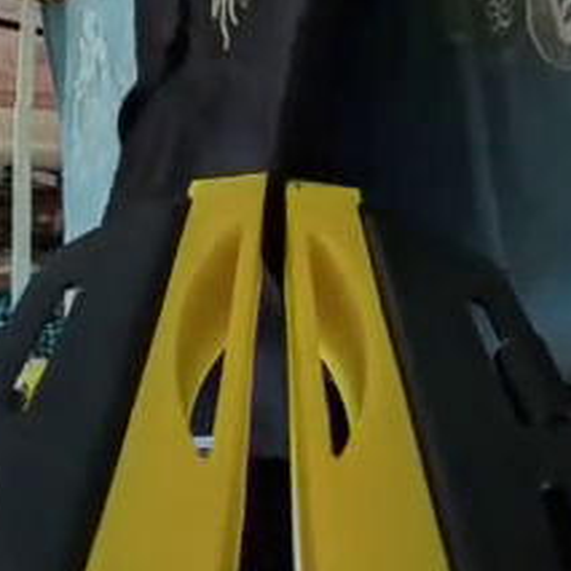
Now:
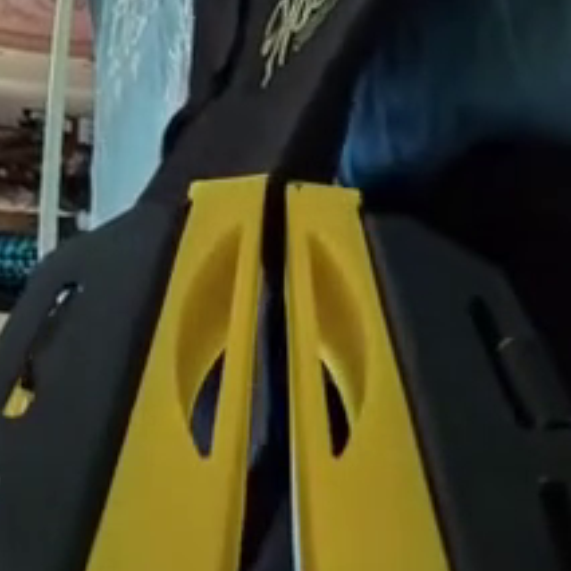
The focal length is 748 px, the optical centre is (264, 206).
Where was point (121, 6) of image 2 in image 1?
[83, 82]
